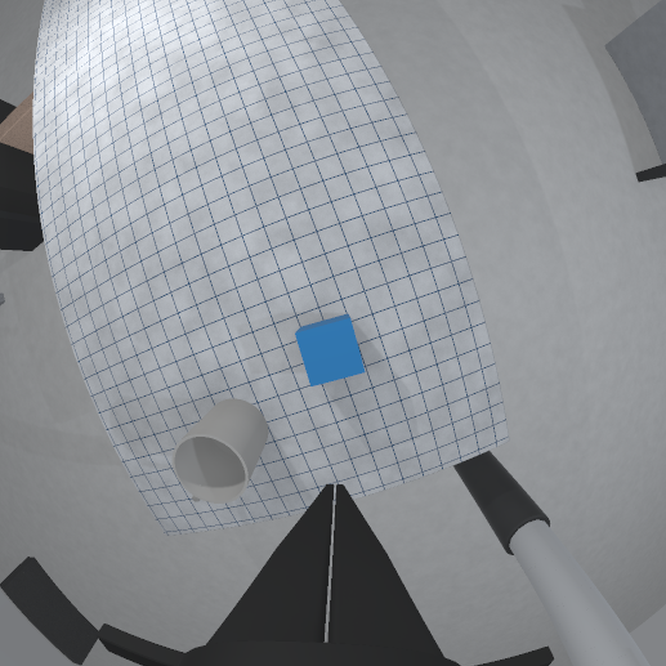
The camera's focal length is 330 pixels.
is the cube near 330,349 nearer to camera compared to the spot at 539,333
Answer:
yes
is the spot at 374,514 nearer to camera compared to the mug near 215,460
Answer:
no
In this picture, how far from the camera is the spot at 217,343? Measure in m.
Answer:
0.390 meters
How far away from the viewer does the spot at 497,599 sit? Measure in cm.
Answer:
130.7 centimeters
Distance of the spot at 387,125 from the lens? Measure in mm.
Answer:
353 millimeters
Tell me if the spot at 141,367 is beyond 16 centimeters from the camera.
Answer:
yes
